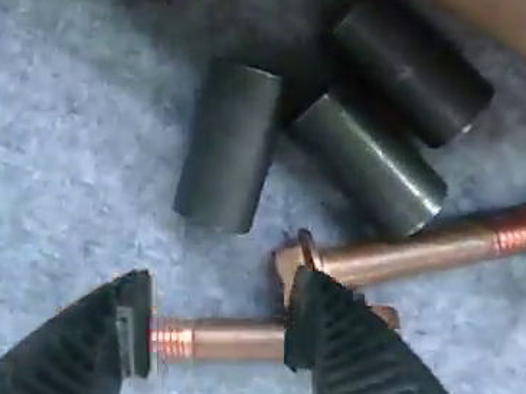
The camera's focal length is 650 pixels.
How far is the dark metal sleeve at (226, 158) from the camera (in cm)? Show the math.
Real span: about 3.3 cm
Edges: (210, 225), (250, 67)
Span in the image = sqrt((250 - 210)^2 + (225 - 67)^2) = 163 px
Distance from the camera = focal length * real span / span in the image = 650 * 3.3 / 163 = 13.2 cm
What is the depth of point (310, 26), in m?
0.144
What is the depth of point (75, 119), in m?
0.149
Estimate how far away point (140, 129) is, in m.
0.149
